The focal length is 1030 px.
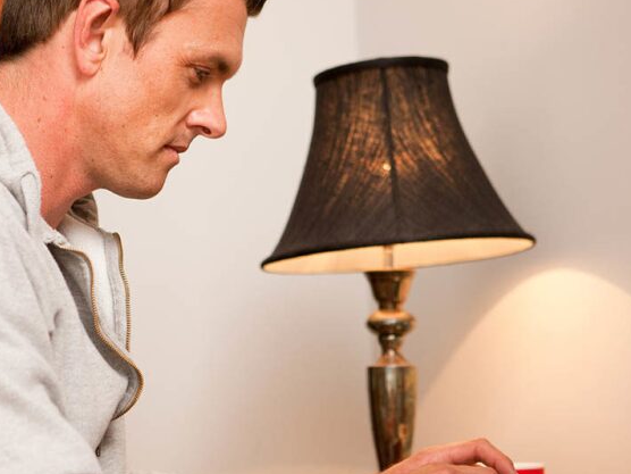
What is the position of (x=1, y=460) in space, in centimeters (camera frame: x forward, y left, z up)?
(75, 23, -16)

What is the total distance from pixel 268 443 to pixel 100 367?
42.1 inches

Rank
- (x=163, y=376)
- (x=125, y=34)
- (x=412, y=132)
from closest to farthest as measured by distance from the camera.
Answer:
(x=125, y=34) → (x=412, y=132) → (x=163, y=376)

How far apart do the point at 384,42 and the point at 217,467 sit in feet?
3.10

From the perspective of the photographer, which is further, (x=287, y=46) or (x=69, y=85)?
(x=287, y=46)

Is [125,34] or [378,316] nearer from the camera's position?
[125,34]

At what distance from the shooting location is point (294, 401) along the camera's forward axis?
2.13m

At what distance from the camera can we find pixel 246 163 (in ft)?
6.98

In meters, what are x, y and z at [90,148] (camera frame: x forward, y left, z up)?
(1.11, 0.24, 0.09)

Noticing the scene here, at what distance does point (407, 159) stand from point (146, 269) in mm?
688

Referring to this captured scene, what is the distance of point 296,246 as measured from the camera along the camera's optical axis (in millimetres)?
1503

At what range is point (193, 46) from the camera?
1.10 m

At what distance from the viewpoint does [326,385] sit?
2.17m

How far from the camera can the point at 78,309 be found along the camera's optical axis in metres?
1.09

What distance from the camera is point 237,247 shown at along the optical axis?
209 cm

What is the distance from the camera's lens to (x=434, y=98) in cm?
156

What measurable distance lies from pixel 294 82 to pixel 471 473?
4.40 feet

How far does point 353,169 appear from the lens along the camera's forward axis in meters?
1.51

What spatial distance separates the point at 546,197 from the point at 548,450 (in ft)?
1.36

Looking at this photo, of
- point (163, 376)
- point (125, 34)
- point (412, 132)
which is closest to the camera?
point (125, 34)

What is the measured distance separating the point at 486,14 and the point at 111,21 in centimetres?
98

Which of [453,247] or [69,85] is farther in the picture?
[453,247]

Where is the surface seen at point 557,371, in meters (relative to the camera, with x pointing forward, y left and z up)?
(1.65, -0.39, -0.22)
